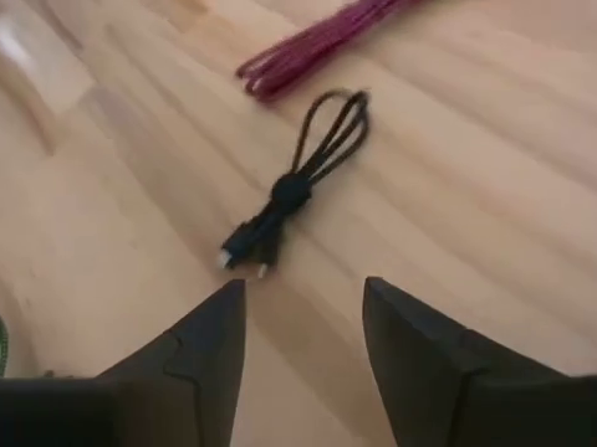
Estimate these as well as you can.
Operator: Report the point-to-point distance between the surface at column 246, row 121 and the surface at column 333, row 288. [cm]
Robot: Just about 11.3 centimeters.
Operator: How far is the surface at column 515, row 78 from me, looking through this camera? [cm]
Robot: I'd estimate 19.5 centimeters.
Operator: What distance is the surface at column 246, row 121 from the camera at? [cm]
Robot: Roughly 23.5 centimeters.
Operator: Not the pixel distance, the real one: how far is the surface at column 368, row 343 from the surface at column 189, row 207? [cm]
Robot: Around 15.0 centimeters, point to point.
